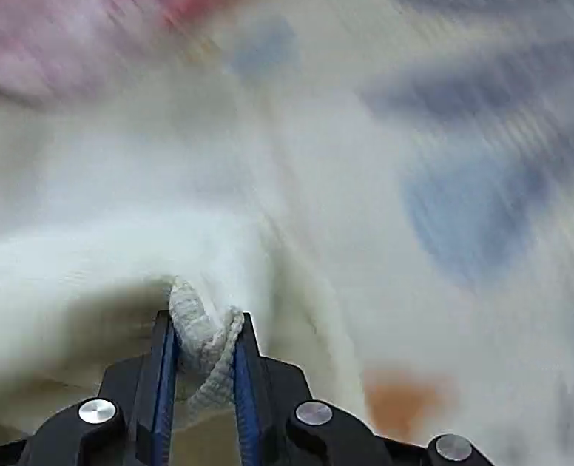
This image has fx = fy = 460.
Tell me whether the spot at pixel (347, 298) is closer to the camera than the spot at pixel (381, 456). True or false?
=> false
Which of the spot at pixel (379, 116) and the spot at pixel (389, 294) is at the greater distance from the camera?
=> spot at pixel (379, 116)
Of the spot at pixel (223, 453) and the spot at pixel (104, 48), which one is farther from the camera?
=> spot at pixel (104, 48)
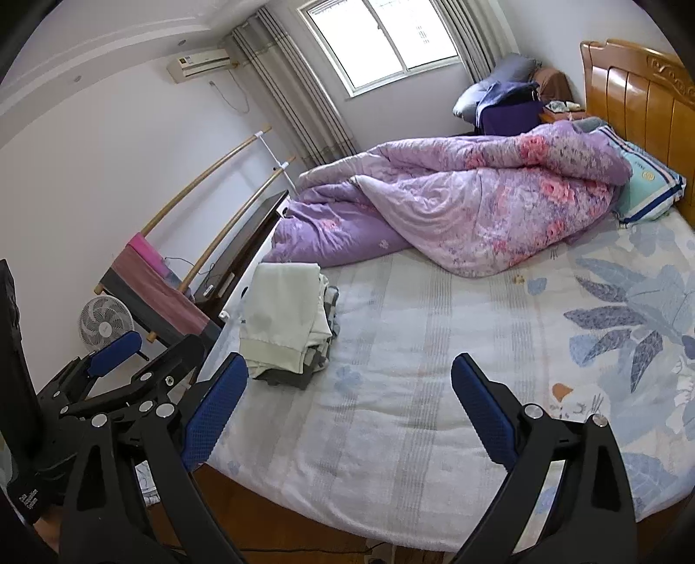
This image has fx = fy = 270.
Tell me whether the spot at pixel (284, 159) is closer to the camera than the spot at pixel (246, 457). True or false?
=> false
Which of the spot at pixel (318, 504) and the spot at pixel (143, 181) is at the greater distance from the camera?
=> spot at pixel (143, 181)
Of the spot at pixel (346, 480) and the spot at pixel (447, 474), which one is farther from the camera?
=> spot at pixel (346, 480)
